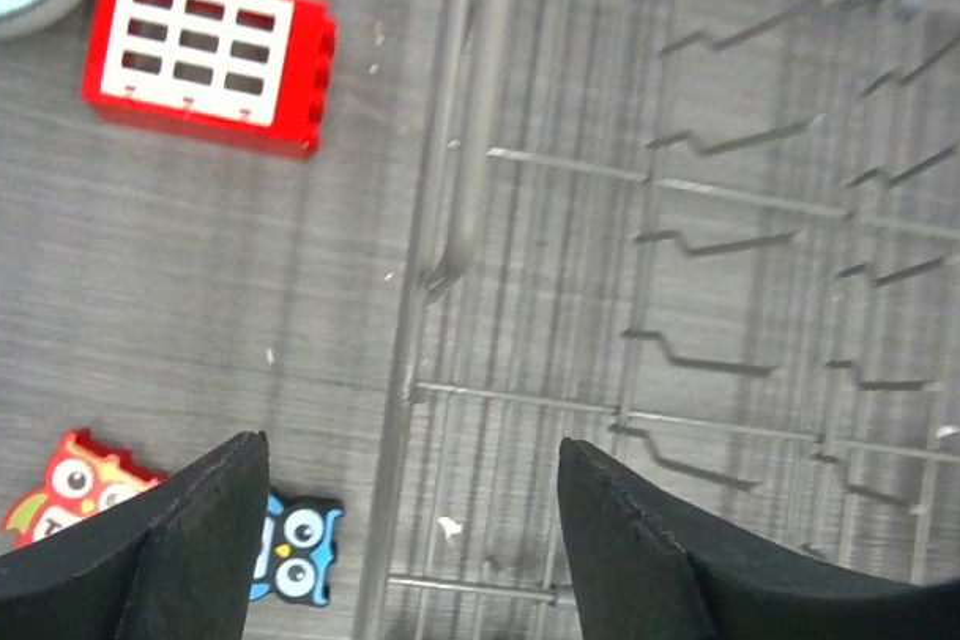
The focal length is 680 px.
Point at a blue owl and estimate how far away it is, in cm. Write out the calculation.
Pixel: (298, 554)
Opposite edges: (288, 602), (305, 498)
Size in pixels = sqrt((305 - 288)^2 + (602 - 498)^2) = 105 px
Real size: about 4.8 cm
Distance from the camera = focal length * real size / size in pixels = 680 * 4.8 / 105 = 31.1 cm
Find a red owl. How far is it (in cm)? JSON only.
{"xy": [95, 480], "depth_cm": 30.3}
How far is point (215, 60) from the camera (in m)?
0.29
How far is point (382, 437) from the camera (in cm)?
33.5
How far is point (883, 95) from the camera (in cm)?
36.4
